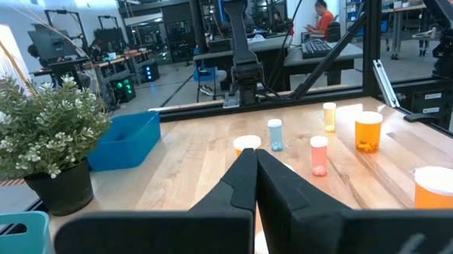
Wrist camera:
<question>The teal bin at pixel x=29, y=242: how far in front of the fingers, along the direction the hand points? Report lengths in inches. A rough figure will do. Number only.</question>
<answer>5</answer>
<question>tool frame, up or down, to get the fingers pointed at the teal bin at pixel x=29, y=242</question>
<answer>down</answer>
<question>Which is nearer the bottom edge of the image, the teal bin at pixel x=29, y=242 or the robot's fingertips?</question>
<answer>The teal bin at pixel x=29, y=242</answer>
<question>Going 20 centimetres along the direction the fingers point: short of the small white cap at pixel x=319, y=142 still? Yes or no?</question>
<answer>Yes</answer>
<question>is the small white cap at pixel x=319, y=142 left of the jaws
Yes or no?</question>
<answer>No</answer>
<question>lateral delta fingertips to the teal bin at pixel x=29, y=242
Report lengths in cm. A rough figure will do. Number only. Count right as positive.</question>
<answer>-24</answer>
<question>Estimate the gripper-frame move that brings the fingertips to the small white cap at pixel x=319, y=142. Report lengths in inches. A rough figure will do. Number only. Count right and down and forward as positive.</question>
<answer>5, 4, 10</answer>
